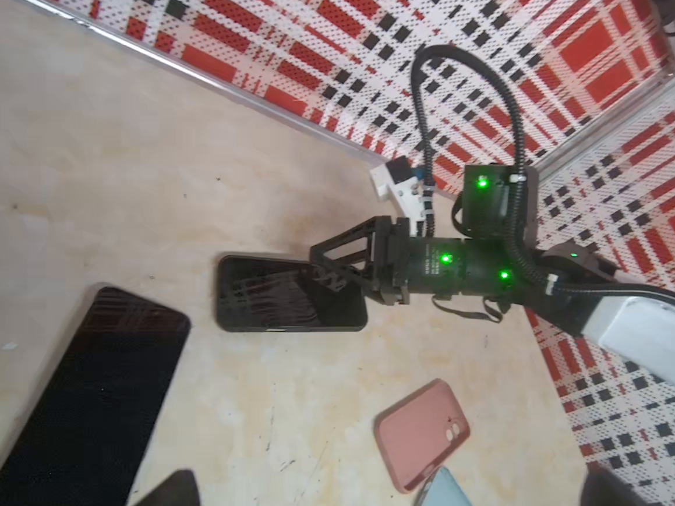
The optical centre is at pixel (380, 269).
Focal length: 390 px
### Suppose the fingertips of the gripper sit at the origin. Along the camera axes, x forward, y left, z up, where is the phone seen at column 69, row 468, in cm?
[14.8, 19.7, -6.4]

